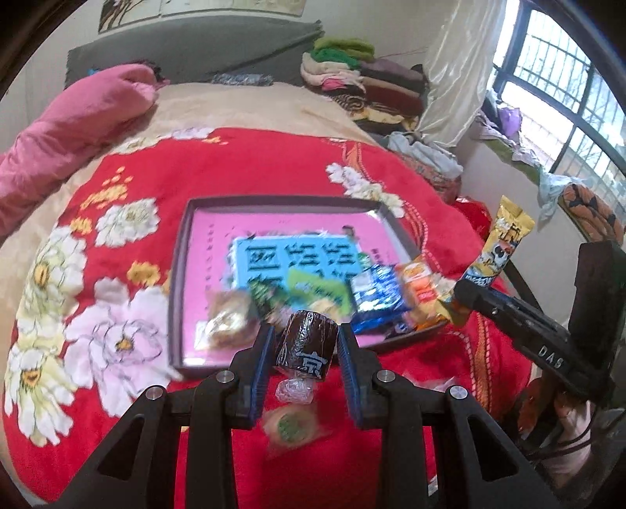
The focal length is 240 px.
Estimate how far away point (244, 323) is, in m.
0.20
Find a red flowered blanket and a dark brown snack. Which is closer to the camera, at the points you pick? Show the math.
Red flowered blanket: pixel (112, 219), depth ≈ 24.9 cm
Dark brown snack: pixel (309, 336), depth ≈ 10.4 cm
Compare the depths: 10.4 < 24.9
Closer: dark brown snack
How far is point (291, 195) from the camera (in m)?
0.34
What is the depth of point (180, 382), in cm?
17.0
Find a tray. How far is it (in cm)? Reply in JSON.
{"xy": [211, 221], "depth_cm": 30.1}
